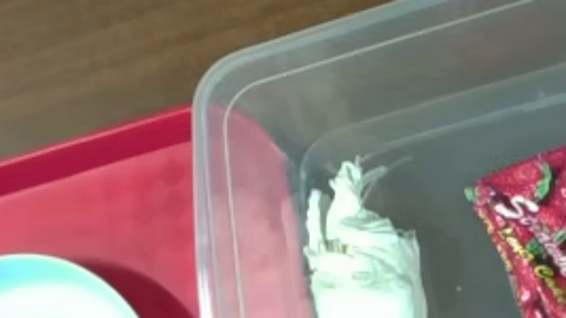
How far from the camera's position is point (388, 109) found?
11.98 inches

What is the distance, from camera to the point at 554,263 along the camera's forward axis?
26.6 centimetres

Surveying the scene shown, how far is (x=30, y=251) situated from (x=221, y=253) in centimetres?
18.1

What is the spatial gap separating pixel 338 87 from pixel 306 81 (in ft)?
0.064

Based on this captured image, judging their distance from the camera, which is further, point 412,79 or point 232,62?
point 412,79

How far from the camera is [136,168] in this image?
36.1cm

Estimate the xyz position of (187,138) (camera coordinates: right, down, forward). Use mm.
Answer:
(-47, -11, 354)

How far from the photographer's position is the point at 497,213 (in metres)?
0.279

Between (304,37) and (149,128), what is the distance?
0.463 feet

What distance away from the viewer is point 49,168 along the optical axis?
0.373 meters

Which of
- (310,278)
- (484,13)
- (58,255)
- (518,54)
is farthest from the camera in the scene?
(58,255)

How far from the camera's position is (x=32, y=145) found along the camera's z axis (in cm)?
39.6

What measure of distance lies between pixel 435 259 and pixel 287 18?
6.01 inches

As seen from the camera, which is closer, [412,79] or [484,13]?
[484,13]

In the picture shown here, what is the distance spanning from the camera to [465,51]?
25.5cm

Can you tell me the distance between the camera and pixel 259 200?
26.5 cm

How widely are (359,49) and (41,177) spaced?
0.698ft

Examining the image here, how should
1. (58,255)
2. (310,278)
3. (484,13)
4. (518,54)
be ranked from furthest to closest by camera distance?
(58,255) > (310,278) > (518,54) > (484,13)

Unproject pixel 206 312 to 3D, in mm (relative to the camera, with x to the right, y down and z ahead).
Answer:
(-23, 47, 216)

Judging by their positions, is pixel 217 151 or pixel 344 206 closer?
pixel 217 151

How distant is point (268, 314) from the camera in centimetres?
24.1

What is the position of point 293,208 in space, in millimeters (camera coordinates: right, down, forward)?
(5, 22, 309)

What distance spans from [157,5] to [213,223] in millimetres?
211
